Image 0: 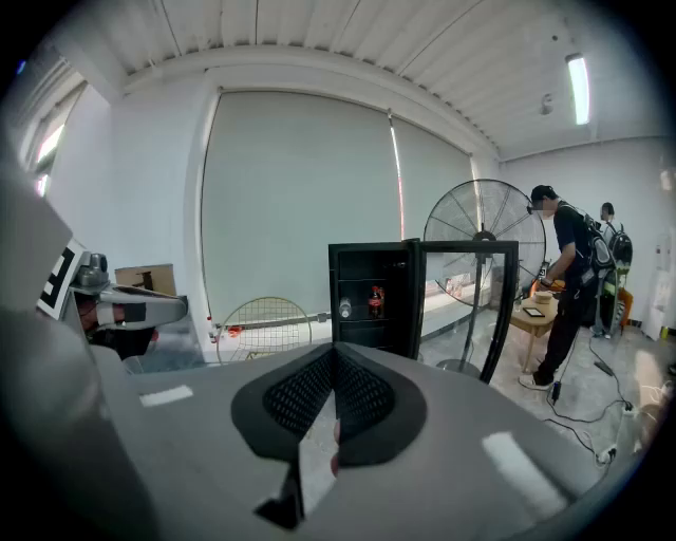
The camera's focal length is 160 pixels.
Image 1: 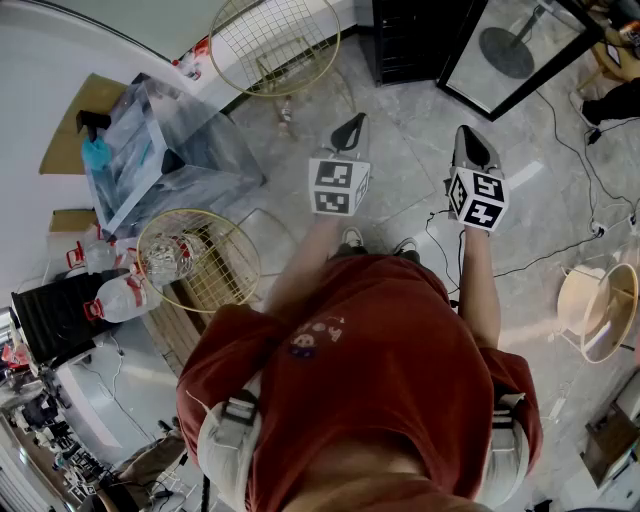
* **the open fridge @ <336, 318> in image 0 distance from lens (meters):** 0.70
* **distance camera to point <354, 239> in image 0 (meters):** 1.39
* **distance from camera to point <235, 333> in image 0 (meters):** 1.12
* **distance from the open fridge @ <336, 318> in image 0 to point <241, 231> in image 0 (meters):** 0.95
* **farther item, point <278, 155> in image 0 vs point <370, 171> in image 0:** point <370, 171> in image 0
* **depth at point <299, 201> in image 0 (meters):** 1.22
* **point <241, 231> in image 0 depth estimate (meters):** 1.10
